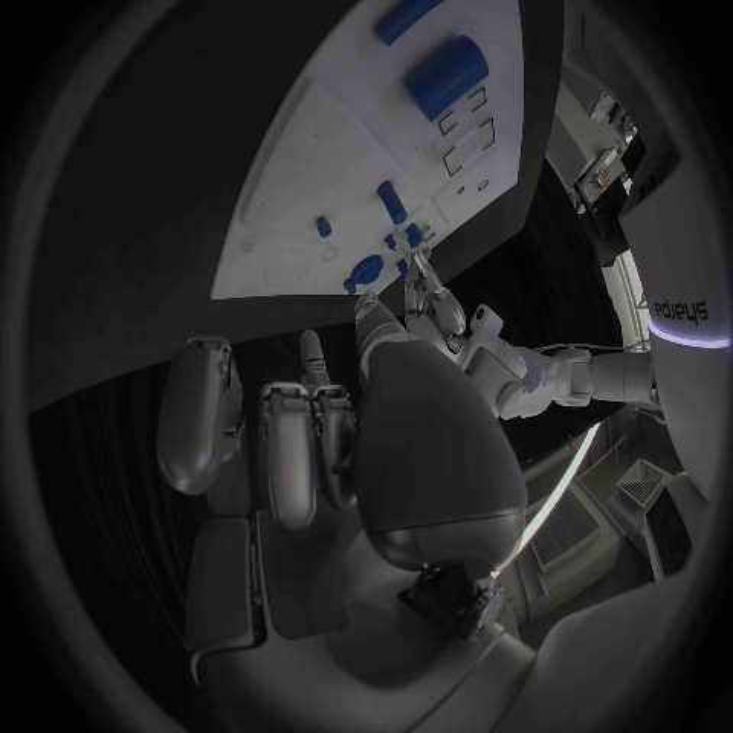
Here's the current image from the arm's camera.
pixel x=431, y=217 compared to pixel x=513, y=251, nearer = Pixel x=431, y=217
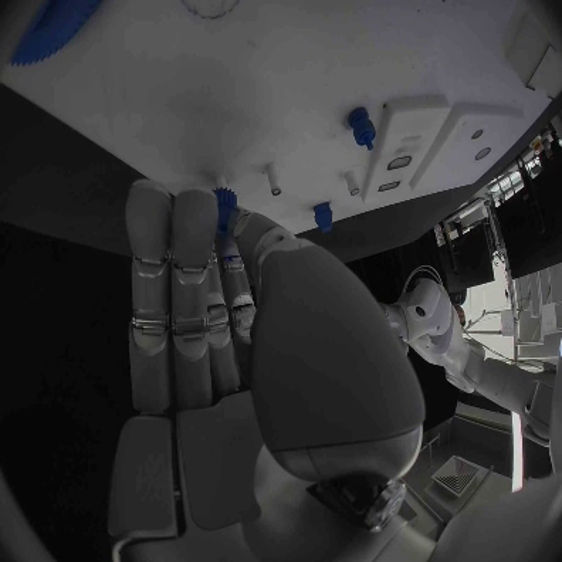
pixel x=283, y=169 compared to pixel x=369, y=121, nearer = Pixel x=369, y=121
